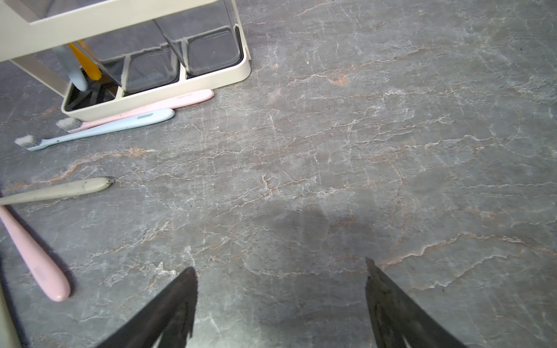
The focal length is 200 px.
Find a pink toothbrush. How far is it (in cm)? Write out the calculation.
Location: (169, 103)
Edge pixels: (60, 127), (213, 95)
Apparent size = sqrt((213 - 60)^2 + (127 - 95)^2) = 156 px
Actual size ≈ 18.4 cm
Distance from the camera = focal length * actual size / apparent size = 200 * 18.4 / 156 = 23.6 cm
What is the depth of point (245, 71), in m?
0.236
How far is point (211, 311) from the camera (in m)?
0.149
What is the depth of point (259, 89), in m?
0.233
